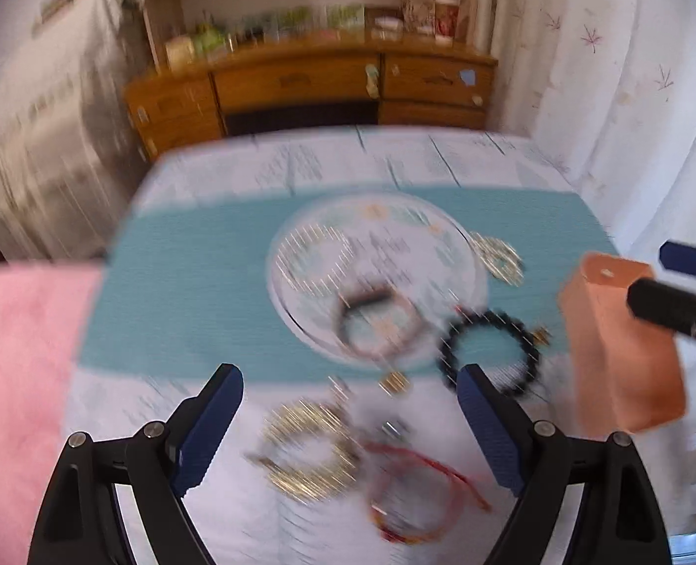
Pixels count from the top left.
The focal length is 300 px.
The spot at (186,343) has a depth from the camera of 235 millimetres.
Between the spot at (311,159) and the spot at (429,319), the object deeper in the scene is the spot at (311,159).
A string stretched from the spot at (311,159) to the spot at (186,343) would measure 286 millimetres.
Between the spot at (385,377) and the spot at (551,62), the one that lies farther from the camera is the spot at (551,62).
The camera sees the spot at (287,161) at a depth of 390 millimetres.
From the viewpoint of this photo, the spot at (371,82) is 733 millimetres away.
The spot at (371,82) lies at a distance from the spot at (385,377) of about 826 millimetres.
